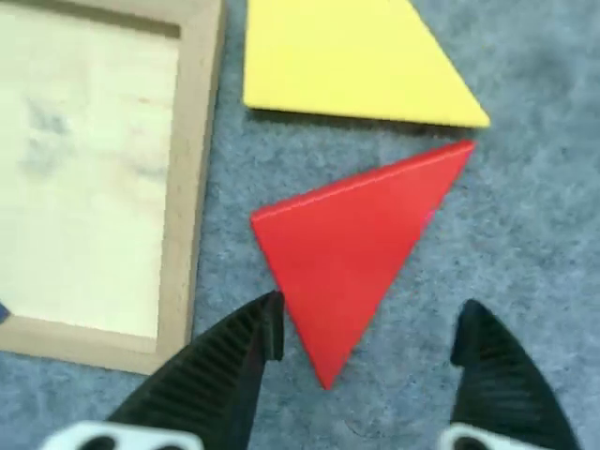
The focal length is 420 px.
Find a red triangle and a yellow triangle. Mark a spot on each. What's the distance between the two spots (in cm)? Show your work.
Red triangle: at (336, 243), depth ≈ 13.0 cm
Yellow triangle: at (357, 58), depth ≈ 11.3 cm
Gap across the image ≈ 5.0 cm
Depth gap = 13.0 - 11.3 = 1.7 cm
Distance = √(gap across the image² + depth gap²) = √(5.0² + 1.7²) = 5.3 cm
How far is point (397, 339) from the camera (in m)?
0.15
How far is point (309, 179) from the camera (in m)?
0.13
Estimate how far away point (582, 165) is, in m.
0.13
